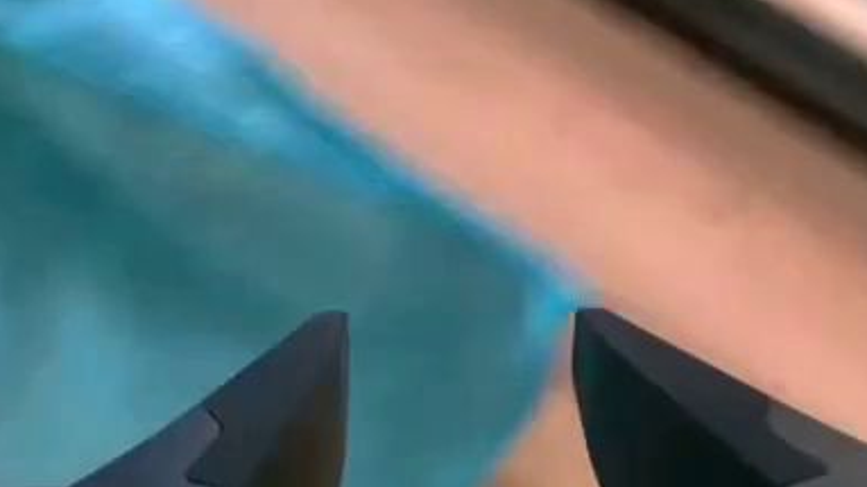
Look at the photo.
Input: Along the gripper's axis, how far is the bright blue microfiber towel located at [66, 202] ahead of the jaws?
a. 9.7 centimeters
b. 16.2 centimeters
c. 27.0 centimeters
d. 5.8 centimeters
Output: a
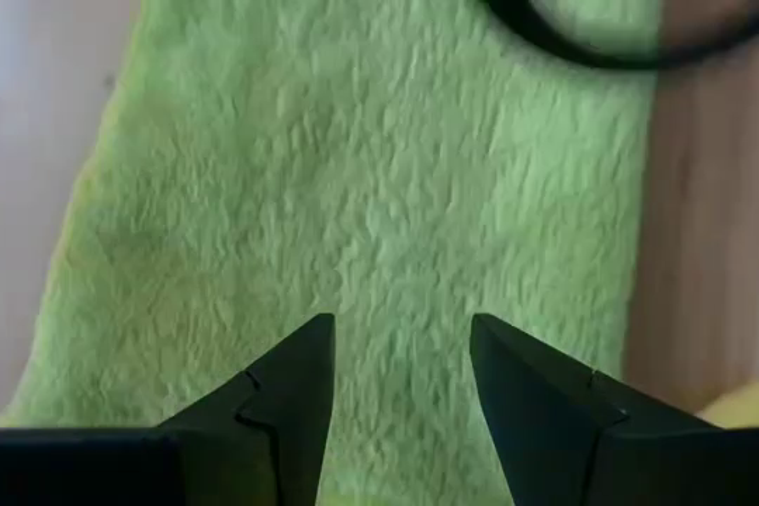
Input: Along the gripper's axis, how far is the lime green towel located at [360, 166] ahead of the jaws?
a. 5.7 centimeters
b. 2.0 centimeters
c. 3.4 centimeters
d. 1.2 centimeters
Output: c
